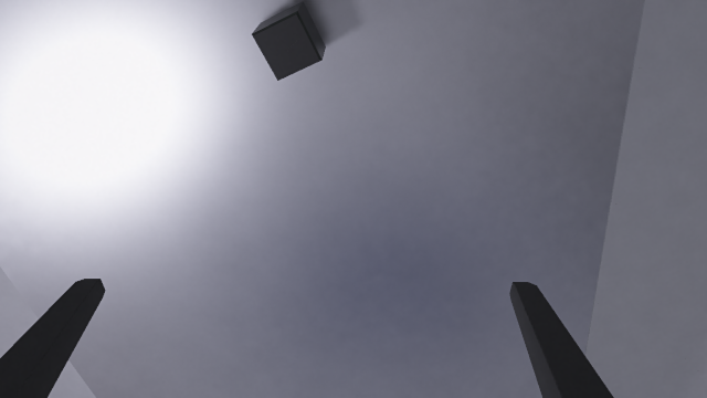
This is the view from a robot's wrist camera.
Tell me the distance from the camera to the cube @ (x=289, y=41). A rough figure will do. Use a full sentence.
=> From the viewpoint of this photo, the cube @ (x=289, y=41) is 33 cm away.
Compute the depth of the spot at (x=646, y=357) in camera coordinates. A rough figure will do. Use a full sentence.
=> Relative to the camera, the spot at (x=646, y=357) sits at a depth of 154 cm.
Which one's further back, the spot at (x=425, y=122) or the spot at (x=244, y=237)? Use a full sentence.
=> Of the spot at (x=425, y=122) and the spot at (x=244, y=237), the one farther from the camera is the spot at (x=244, y=237).
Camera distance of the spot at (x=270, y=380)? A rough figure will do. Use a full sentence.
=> The z-distance from the camera to the spot at (x=270, y=380) is 60 cm.
